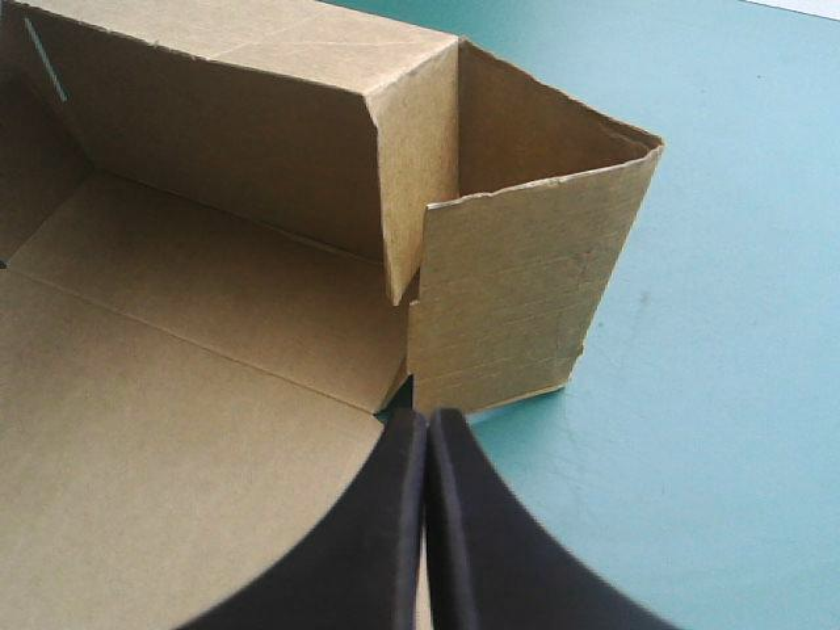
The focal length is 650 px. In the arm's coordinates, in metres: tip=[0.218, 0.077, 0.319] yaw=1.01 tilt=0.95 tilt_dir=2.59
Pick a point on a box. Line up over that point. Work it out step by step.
Box: at (278, 209)
Spot straight below the gripper: (418, 618)
Error right in the picture ~ -0.099 m
Error up in the picture ~ 0.242 m
Picture right, in the arm's axes = (cos(yaw), sin(yaw)) = (cos(1.01), sin(1.01)) = (0.532, 0.847)
Picture up, in the arm's axes = (-sin(yaw), cos(yaw)) = (-0.847, 0.532)
Move = error right * picture right + error up * picture up = -0.099 * (0.532, 0.847) + 0.242 * (-0.847, 0.532) = (-0.258, 0.045) m
Target = tip + move = (0.218, 0.077) + (-0.258, 0.045) = (-0.040, 0.122) m
Length of the move = sqrt((-0.258)**2 + 0.045**2) = 0.262 m
Lined up already (within 0.02 m)? 0.262 >= 0.02, so no
